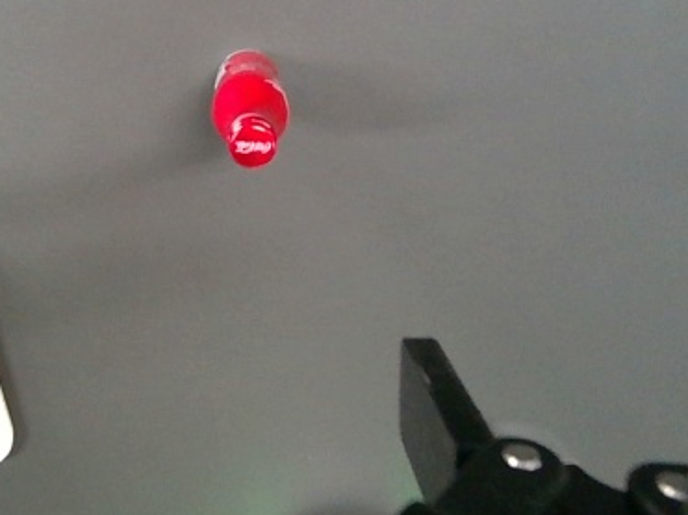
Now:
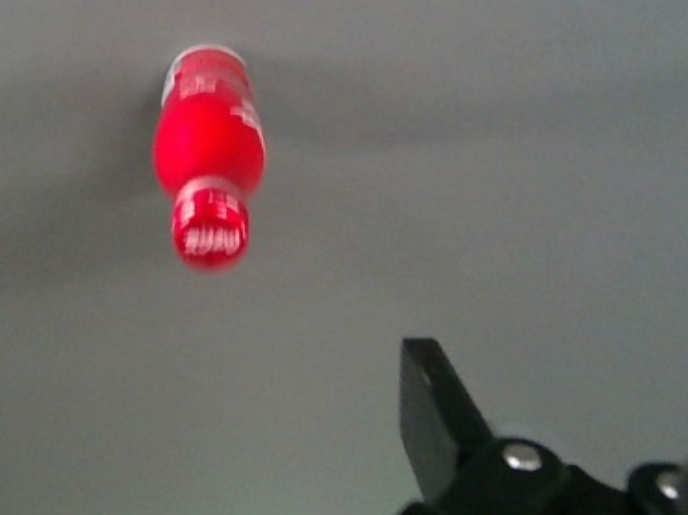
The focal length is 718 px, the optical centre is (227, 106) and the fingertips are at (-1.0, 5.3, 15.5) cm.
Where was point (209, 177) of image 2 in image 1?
[251, 113]
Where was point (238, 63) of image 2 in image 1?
[271, 61]
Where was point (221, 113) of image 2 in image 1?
[258, 82]
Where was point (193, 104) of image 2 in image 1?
[239, 77]
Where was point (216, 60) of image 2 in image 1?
[254, 56]
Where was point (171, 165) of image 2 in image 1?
[224, 108]
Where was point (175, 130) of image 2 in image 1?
[226, 92]
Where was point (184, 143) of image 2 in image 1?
[233, 97]
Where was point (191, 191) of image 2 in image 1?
[239, 120]
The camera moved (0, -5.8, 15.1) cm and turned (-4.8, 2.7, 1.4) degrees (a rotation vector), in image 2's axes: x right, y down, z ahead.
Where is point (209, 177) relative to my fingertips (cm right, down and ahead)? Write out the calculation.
Match in image 1: (251, 113)
Lens distortion: small
Corrected for the turn = (251, 113) rotated by (4.8, -2.7, -1.4) degrees = (217, 53)
Parallax in y = 53 − 177 = -124 px
Pixels from centre = 53 − 106 = -53 px
Depth = (focal length × move down − pixels from centre × move ahead) / parallax = (718 × (-5.8) − (-53) × 15.1) / (-124) = (-4164.4 − (-800.3)) / (-124) = -3364.1 / (-124) = 27.1 cm
Right of the camera = (x − centre x) × depth / focal length = (209 − 227) × 27.1 / 718 = -0.7 cm
Down from the camera = (y − centre y) × depth / focal length = (177 − 106) × 27.1 / 718 = 2.7 cm
From the fingertips = (right, down, depth) − fingertips = (-0.7, 2.7, 27.1) − (-1.0, 5.3, 15.5) = (0.3, -2.6, 11.6) cm
Between the fingers? no
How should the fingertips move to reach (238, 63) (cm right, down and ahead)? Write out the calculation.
Match in image 1: (271, 61)
Lens distortion: small
Corrected for the turn = (271, 61) rotated by (4.8, -2.7, -1.4) degrees = (235, 0)
Parallax in y = 0 − 63 = -63 px
Pixels from centre = 0 − 106 = -106 px
Depth = (focal length × move down − pixels from centre × move ahead) / parallax = (718 × (-5.8) − (-106) × 15.1) / (-63) = (-4164.4 − (-1600.6)) / (-63) = -2563.8 / (-63) = 40.7 cm
Right of the camera = (x − centre x) × depth / focal length = (238 − 227) × 40.7 / 718 = 0.6 cm
Down from the camera = (y − centre y) × depth / focal length = (63 − 106) × 40.7 / 718 = -2.4 cm
From the fingertips = (right, down, depth) − fingertips = (0.6, -2.4, 40.7) − (-1.0, 5.3, 15.5) = (1.6, -7.7, 25.2) cm
Between the fingers? no
